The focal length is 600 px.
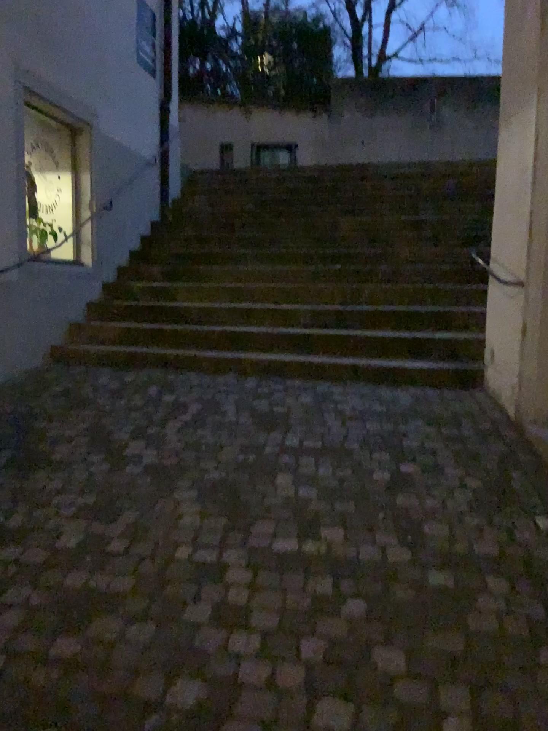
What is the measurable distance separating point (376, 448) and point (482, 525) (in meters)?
0.82

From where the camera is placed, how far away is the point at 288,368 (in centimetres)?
455

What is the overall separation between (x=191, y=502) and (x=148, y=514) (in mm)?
191

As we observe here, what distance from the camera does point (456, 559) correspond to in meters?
2.18

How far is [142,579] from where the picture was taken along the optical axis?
2080 millimetres

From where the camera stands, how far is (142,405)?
3885mm

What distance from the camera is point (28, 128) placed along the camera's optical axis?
14.4 ft

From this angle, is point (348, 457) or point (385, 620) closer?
point (385, 620)

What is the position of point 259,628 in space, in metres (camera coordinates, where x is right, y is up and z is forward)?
(-0.04, -0.82, 1.83)

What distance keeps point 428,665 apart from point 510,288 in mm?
2619

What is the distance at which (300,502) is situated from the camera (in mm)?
2584

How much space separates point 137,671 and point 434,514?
134cm

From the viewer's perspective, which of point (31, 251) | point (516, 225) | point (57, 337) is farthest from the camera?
point (57, 337)

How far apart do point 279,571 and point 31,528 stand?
1032mm

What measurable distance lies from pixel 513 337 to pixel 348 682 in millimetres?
2588

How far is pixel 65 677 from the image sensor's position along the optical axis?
1653 millimetres

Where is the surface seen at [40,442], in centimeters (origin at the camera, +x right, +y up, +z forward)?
(-127, -46, 328)

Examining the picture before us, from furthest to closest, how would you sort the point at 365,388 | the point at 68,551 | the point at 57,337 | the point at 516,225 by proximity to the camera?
the point at 57,337, the point at 365,388, the point at 516,225, the point at 68,551

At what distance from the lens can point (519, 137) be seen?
352 cm

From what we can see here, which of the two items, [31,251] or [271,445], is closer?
[271,445]

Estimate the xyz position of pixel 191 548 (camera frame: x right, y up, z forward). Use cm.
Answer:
(-31, -72, 226)

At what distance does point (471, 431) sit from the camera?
338 centimetres

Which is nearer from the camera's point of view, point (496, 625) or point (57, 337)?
point (496, 625)
